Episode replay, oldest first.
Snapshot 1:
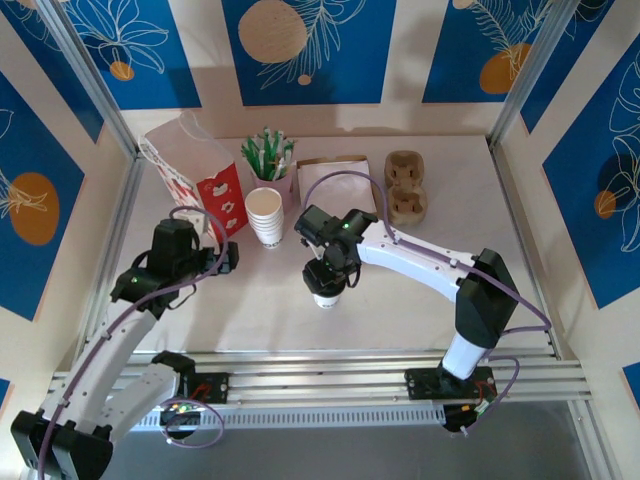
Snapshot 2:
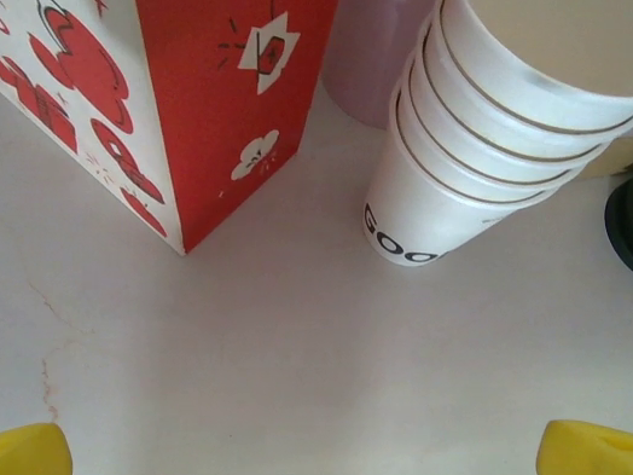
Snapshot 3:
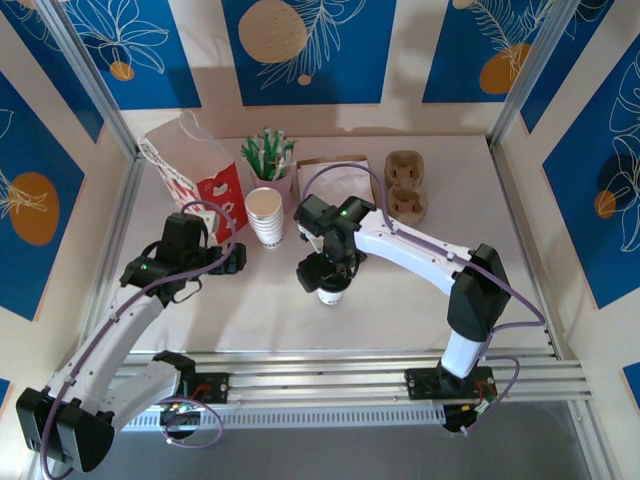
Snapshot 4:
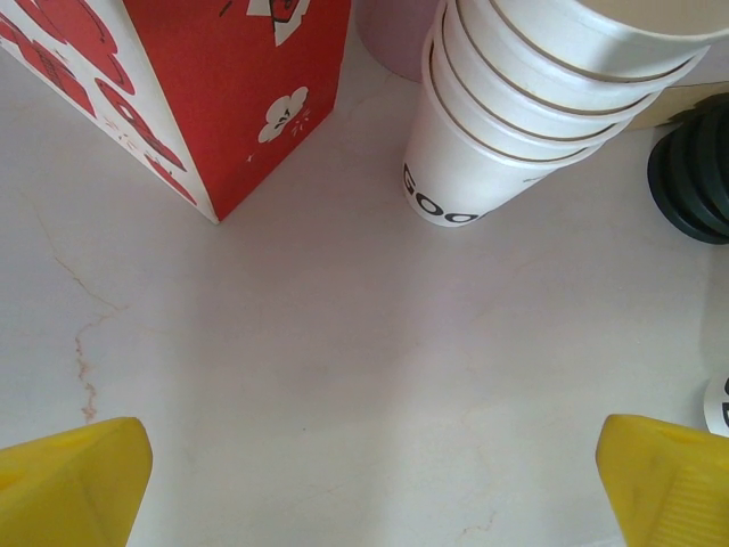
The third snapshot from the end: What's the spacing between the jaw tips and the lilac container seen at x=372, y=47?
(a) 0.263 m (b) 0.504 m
a
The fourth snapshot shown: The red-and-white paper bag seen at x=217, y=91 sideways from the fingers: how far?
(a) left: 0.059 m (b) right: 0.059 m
a
